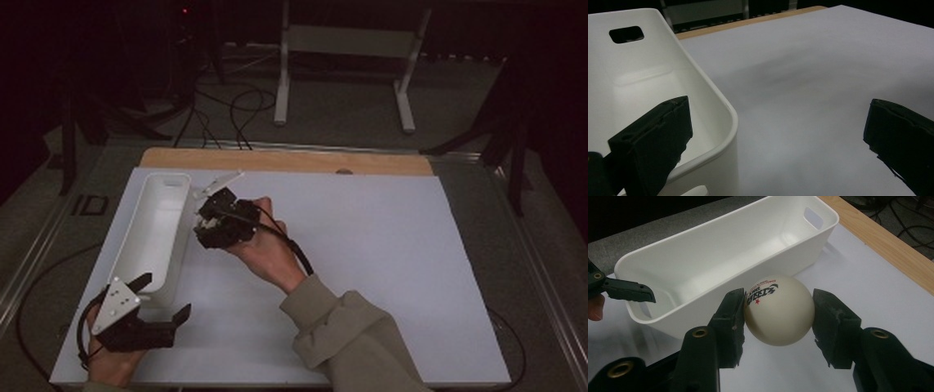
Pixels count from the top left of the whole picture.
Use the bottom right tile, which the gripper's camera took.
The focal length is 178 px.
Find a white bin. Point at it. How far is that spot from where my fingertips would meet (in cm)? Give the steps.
Where the fingertips would meet: pixel (774, 304), depth ≈ 11.2 cm
White bin: pixel (710, 248), depth ≈ 26.8 cm
Forward = object depth - fingertip depth = 26.8 - 11.2 = 15.6 cm
Right of the fingertips ≈ -8.4 cm
Down from the fingertips ≈ -7.5 cm
Total distance = √(forward² + right² + down²) = √(15.6² + (-8.4)² + (-7.5)²) = 19.2 cm
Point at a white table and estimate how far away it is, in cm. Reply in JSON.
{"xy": [873, 278], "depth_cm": 31.1}
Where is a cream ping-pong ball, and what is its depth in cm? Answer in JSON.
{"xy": [778, 309], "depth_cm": 7.6}
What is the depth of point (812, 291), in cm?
29.6
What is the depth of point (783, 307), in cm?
7.6
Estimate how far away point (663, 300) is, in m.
0.256
